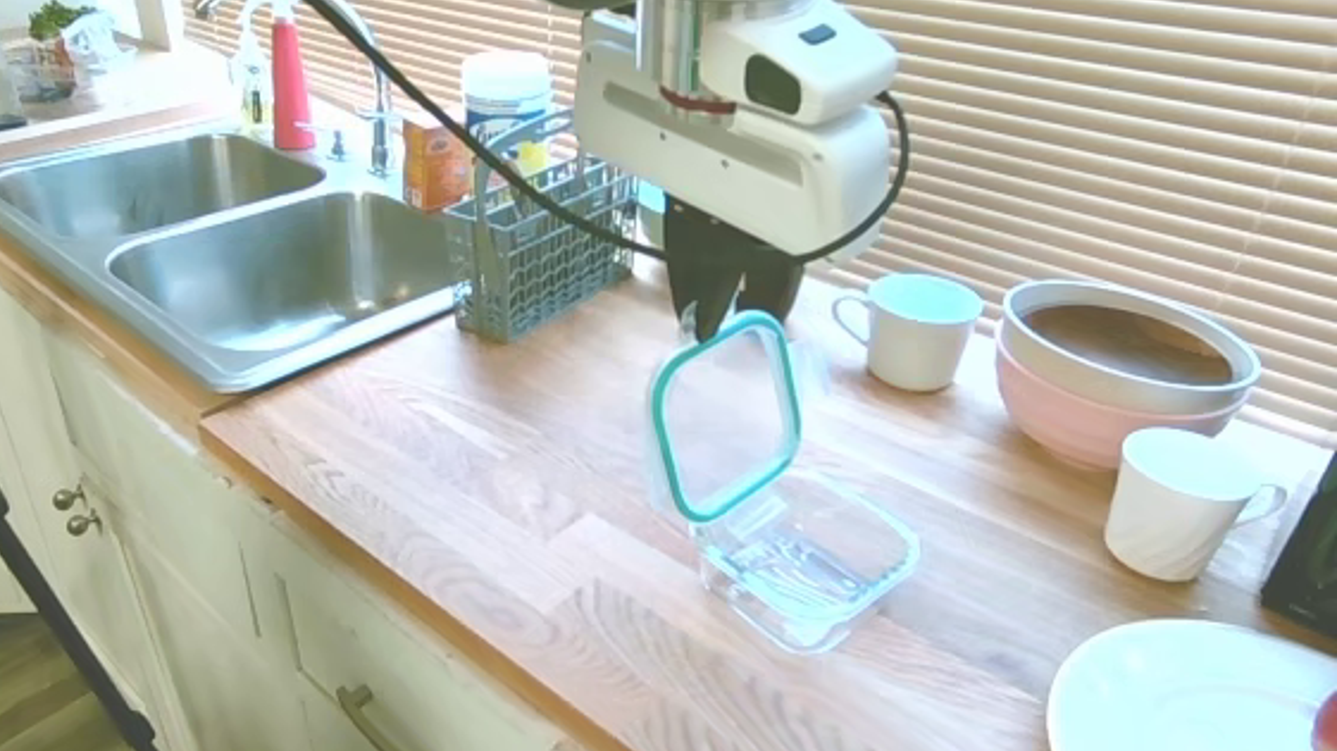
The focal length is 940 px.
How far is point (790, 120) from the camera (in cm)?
43.7
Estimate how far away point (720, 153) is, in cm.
49.2
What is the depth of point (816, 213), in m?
0.461
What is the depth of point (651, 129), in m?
0.523
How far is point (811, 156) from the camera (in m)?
0.446
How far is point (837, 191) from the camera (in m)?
0.440
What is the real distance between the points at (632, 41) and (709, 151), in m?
0.076
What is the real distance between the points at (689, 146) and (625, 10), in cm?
8.5
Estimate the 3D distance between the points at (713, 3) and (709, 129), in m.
0.080
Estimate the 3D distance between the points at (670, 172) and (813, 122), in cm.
11.2
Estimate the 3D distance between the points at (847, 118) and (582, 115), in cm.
18.0
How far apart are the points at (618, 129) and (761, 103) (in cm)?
12.5
